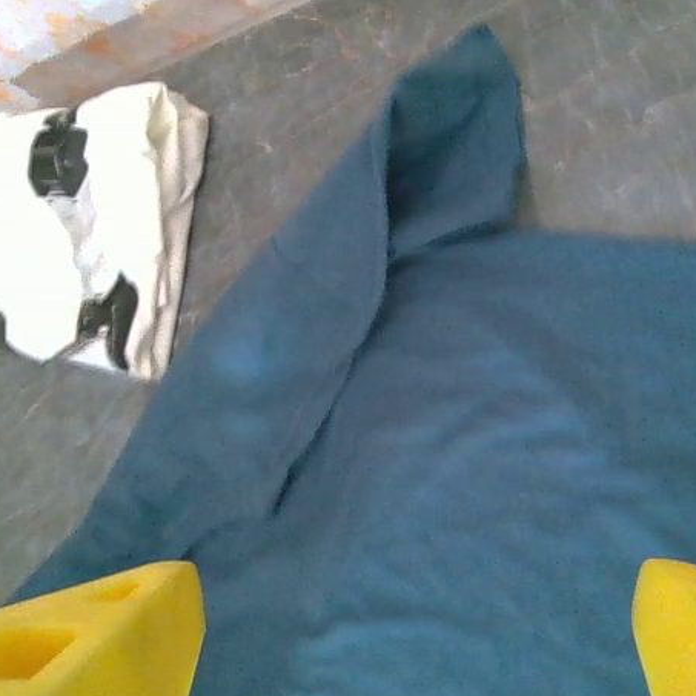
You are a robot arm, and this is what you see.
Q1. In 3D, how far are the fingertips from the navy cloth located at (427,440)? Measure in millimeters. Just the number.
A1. 262

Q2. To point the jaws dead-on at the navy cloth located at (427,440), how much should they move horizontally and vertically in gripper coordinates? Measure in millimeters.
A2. right 7, down 124

